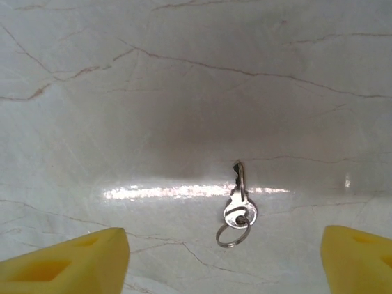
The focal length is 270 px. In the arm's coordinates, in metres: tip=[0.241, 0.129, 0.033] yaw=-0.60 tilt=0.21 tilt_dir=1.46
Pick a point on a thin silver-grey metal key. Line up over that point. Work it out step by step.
Thin silver-grey metal key: at (240, 195)
Spot straight below the gripper: (229, 204)
Gap right in the picture: about 0.004 m
Gap up in the picture: about 0.004 m
Picture right, in the arm's axes = (cos(yaw), sin(yaw)) = (cos(-0.60), sin(-0.60)) = (0.825, -0.565)
Picture up, in the arm's axes = (-sin(yaw), cos(yaw)) = (0.565, 0.825)
Move = gap right * picture right + gap up * picture up = 0.004 * (0.825, -0.565) + 0.004 * (0.565, 0.825) = (0.006, 0.001) m
Goal = tip + move = (0.241, 0.129) + (0.006, 0.001) = (0.247, 0.130) m
Distance to move = sqrt(0.006^2 + 0.001^2) = 0.006 m
Lined up before the move (within 0.02 m)? 0.006 < 0.02, so yes
